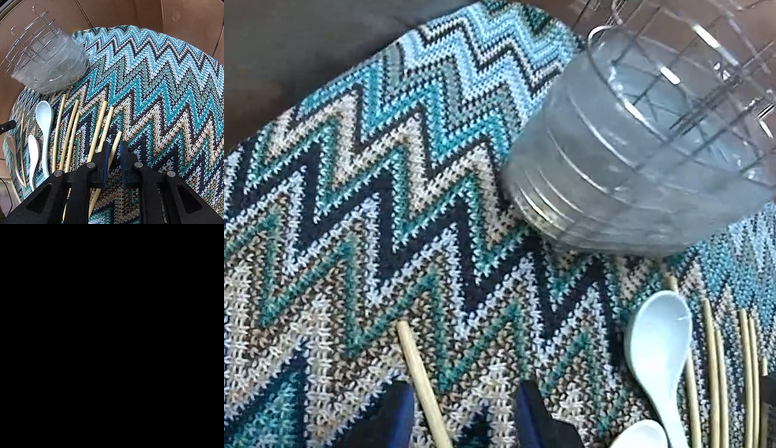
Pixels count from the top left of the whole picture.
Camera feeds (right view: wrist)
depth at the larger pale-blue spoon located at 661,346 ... 0.175 metres.
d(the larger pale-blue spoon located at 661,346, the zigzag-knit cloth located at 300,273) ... 0.178 metres.
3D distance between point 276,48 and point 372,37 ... 0.081 metres.
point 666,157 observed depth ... 0.128 metres.
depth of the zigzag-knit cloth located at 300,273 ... 0.141 metres.
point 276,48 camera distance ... 0.161 metres.
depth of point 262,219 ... 0.145 metres.
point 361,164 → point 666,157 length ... 0.141 metres.
